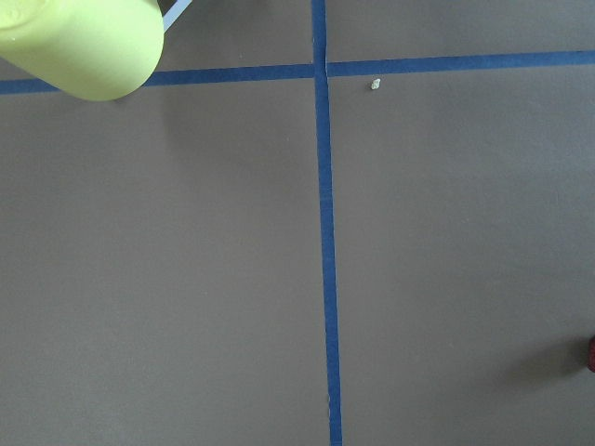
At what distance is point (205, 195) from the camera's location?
0.323 m

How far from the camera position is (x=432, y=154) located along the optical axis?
12.53 inches

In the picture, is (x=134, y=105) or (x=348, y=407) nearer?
(x=134, y=105)

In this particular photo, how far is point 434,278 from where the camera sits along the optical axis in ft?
1.084

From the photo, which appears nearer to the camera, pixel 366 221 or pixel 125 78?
pixel 125 78

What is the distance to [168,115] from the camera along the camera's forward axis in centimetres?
31.5

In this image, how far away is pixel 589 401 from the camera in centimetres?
34.3

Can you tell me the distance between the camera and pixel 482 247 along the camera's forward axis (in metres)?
0.327

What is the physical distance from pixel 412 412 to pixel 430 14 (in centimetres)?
30.1

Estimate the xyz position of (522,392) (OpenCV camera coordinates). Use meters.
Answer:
(0.178, 0.133, 0.342)

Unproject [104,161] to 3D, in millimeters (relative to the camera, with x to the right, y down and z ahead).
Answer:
(-143, -48, 319)

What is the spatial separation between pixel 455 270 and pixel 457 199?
55 millimetres

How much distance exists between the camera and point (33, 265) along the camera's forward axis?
33.0cm

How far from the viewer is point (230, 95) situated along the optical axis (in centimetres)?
31.3

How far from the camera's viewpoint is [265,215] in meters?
0.324

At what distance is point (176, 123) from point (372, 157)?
146 millimetres

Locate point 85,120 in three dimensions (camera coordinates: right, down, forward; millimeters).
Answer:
(-155, -77, 316)

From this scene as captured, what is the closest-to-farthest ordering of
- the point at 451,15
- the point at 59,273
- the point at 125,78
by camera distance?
1. the point at 125,78
2. the point at 451,15
3. the point at 59,273

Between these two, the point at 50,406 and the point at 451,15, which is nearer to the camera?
the point at 451,15

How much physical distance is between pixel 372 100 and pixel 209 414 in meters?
0.274

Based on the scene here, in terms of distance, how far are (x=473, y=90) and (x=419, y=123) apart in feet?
0.146

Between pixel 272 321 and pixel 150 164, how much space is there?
150 mm

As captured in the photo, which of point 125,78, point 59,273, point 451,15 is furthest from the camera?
point 59,273
